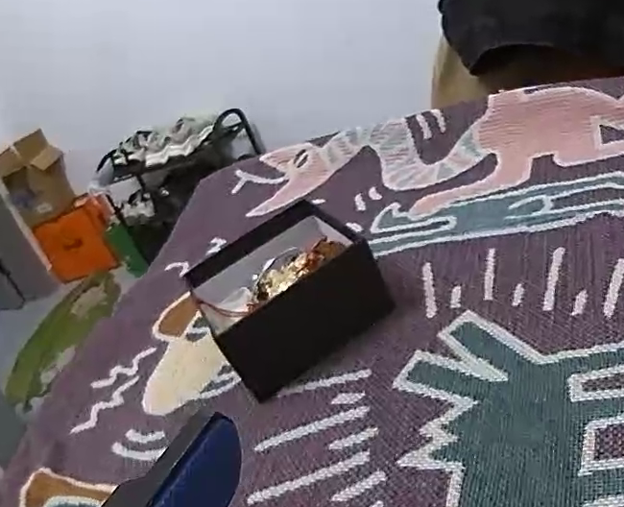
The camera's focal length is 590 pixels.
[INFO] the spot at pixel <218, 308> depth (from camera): 40 cm.
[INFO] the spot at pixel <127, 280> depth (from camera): 250 cm.
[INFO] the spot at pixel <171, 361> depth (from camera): 46 cm.
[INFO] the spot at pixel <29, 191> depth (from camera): 255 cm.
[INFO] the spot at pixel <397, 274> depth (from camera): 43 cm.
